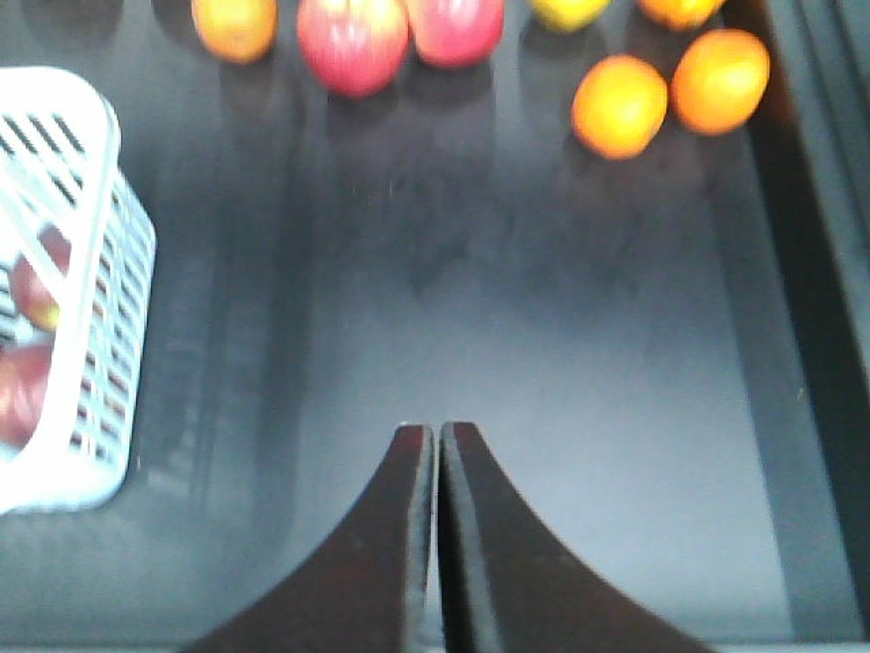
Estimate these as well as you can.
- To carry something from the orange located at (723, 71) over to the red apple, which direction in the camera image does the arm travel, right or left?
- Left
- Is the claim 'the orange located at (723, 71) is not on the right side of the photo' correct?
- No
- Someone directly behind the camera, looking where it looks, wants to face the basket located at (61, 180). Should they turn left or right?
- Left
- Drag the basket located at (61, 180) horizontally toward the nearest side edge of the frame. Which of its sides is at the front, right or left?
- Left
